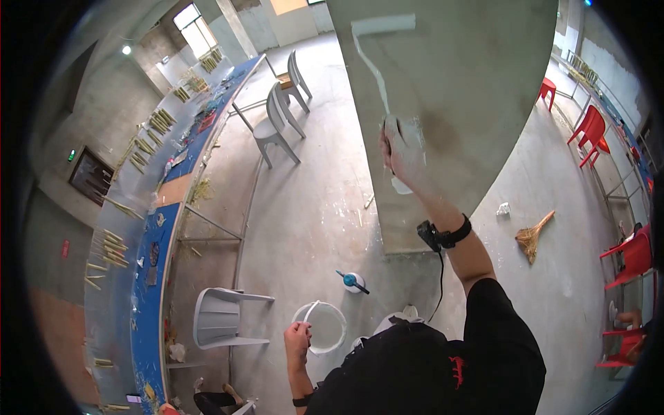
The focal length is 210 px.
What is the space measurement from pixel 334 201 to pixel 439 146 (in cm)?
139.9

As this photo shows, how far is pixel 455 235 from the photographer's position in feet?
1.161

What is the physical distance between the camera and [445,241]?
36.6 cm

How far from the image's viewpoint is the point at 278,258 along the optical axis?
5.816ft

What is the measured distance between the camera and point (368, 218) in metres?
1.753

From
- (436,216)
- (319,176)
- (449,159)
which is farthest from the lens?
(319,176)

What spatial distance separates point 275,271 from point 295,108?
2182mm

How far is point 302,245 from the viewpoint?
1.811 meters

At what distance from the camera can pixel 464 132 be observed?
0.480 metres

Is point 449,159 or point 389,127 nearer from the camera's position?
point 389,127

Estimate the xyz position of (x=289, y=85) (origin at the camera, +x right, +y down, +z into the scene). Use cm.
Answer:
(-68.7, -168.0, 222.7)

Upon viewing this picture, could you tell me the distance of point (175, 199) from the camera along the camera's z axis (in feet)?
4.086

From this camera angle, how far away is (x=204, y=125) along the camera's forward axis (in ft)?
5.167

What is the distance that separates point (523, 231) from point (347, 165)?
181.2 cm

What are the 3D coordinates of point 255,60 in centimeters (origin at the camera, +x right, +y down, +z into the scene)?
(-122.6, -219.9, 213.4)

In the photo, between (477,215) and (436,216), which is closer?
(436,216)

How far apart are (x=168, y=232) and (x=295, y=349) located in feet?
4.843

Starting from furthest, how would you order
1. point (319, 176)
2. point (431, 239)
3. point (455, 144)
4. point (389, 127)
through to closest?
point (319, 176)
point (455, 144)
point (431, 239)
point (389, 127)

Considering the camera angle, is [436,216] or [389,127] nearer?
[389,127]

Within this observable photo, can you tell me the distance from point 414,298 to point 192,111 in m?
3.043

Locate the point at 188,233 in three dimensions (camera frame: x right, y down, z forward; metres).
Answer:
(-1.951, 0.175, 2.154)

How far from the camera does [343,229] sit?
1.761 metres

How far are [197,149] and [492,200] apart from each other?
2.621 meters
